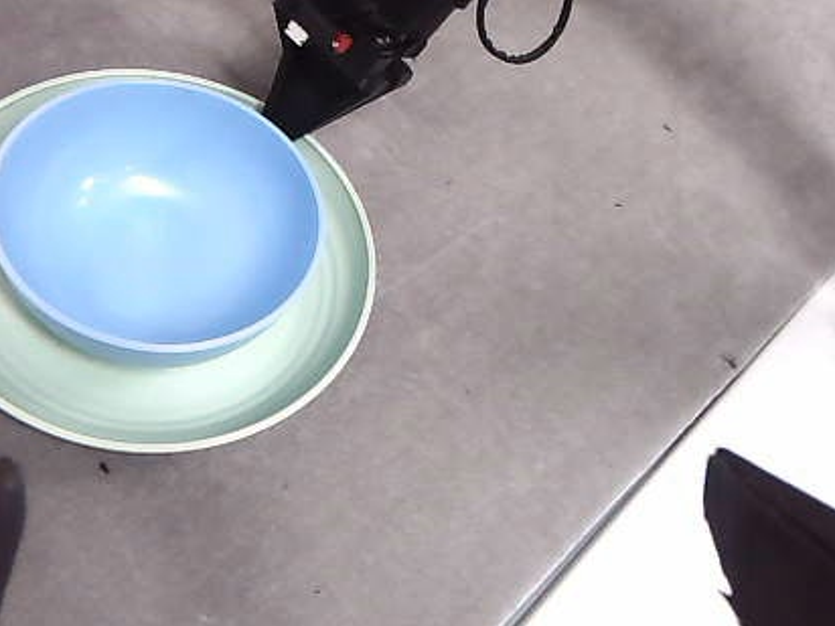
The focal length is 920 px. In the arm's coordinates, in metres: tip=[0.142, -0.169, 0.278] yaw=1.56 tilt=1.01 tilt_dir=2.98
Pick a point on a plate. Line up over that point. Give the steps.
Plate: pixel (124, 408)
Spot straight below the gripper: below the picture
Error right in the picture ≈ -0.049 m
Error up in the picture ≈ 0.131 m
Picture right, in the arm's axes = (cos(yaw), sin(yaw)) = (cos(1.56), sin(1.56)) = (0.011, 1.000)
Picture up, in the arm's axes = (-sin(yaw), cos(yaw)) = (-1.000, 0.011)
Move = error right × picture right + error up × picture up = -0.049 × (0.011, 1.000) + 0.131 × (-1.000, 0.011) = (-0.132, -0.048) m
Target = tip + move = (0.142, -0.169) + (-0.132, -0.048) = (0.010, -0.217) m
Length of the move = √((-0.132)² + (-0.048)²) = 0.140 m
Lined up already (within 0.02 m)? 0.140 ≥ 0.02, so no
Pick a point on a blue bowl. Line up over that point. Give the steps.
Blue bowl: pixel (153, 211)
Spot straight below the gripper: below the picture
Error right in the picture ≈ -0.052 m
Error up in the picture ≈ 0.231 m
Picture right, in the arm's axes = (cos(yaw), sin(yaw)) = (cos(1.56), sin(1.56)) = (0.011, 1.000)
Picture up, in the arm's axes = (-sin(yaw), cos(yaw)) = (-1.000, 0.011)
Move = error right × picture right + error up × picture up = -0.052 × (0.011, 1.000) + 0.231 × (-1.000, 0.011) = (-0.232, -0.049) m
Target = tip + move = (0.142, -0.169) + (-0.232, -0.049) = (-0.090, -0.218) m
Length of the move = √((-0.232)² + (-0.049)²) = 0.237 m
Lined up already (within 0.02 m)? 0.237 ≥ 0.02, so no
